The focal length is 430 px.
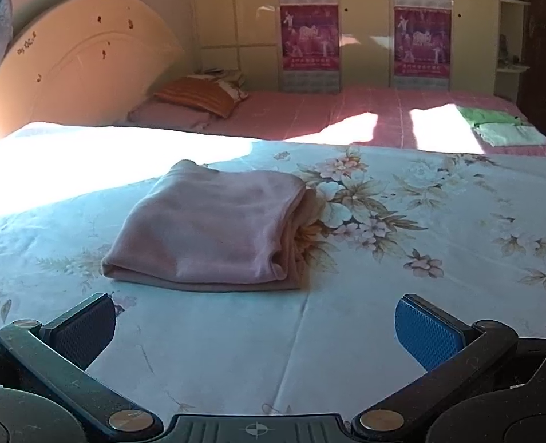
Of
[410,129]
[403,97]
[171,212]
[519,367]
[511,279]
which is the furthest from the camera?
[403,97]

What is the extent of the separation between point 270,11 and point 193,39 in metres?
0.558

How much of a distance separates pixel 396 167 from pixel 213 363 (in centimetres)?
51.1

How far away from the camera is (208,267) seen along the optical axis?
19.94 inches

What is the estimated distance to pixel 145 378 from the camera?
1.269 ft

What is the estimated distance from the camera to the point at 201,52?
9.123ft

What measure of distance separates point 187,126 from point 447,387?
191.4 cm

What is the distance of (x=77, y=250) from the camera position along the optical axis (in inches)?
22.66

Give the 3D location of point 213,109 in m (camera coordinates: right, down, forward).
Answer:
(-0.288, -0.540, 2.004)

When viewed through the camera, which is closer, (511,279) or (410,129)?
(511,279)

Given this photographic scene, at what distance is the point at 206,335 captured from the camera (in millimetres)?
437

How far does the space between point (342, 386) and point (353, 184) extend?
0.410 meters

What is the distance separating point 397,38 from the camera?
2.518 meters

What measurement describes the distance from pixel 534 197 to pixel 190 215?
559 mm

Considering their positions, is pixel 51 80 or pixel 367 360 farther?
pixel 51 80

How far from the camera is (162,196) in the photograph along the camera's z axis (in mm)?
597

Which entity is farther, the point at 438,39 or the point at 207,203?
the point at 438,39

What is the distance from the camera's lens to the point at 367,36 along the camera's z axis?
8.376ft

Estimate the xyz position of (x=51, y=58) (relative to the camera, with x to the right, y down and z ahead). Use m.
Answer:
(-0.820, -0.596, 1.349)

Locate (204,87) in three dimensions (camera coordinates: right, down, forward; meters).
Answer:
(-0.349, -0.687, 2.098)

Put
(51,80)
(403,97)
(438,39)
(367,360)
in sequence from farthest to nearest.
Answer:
(438,39) > (403,97) > (51,80) > (367,360)

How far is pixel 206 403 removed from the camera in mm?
361

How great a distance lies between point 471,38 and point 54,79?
2473 millimetres
